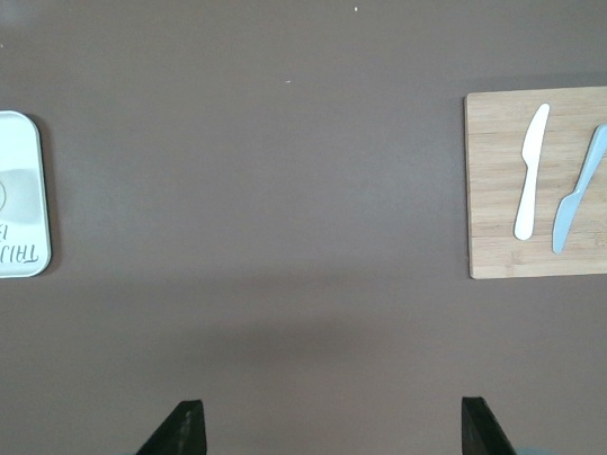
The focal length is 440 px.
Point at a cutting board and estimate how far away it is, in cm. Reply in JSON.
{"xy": [595, 246], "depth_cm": 56.5}
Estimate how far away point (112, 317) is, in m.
0.595
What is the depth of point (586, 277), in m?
0.577
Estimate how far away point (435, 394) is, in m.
0.595
